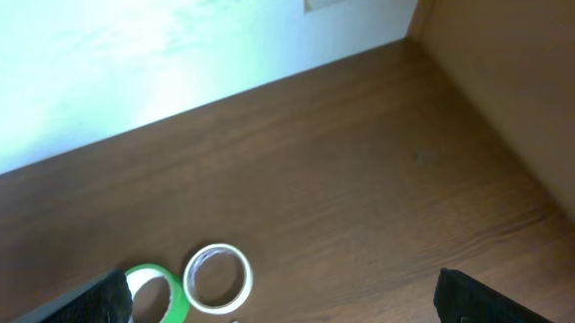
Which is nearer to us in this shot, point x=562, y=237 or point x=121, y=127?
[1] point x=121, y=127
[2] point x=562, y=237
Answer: 2
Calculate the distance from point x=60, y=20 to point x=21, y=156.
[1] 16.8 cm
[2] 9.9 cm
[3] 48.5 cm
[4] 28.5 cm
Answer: 4
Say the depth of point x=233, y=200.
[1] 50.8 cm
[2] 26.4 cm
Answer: 1
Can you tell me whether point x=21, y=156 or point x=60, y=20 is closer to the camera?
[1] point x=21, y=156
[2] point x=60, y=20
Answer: 2
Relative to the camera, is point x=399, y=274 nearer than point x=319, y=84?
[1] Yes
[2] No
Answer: 1
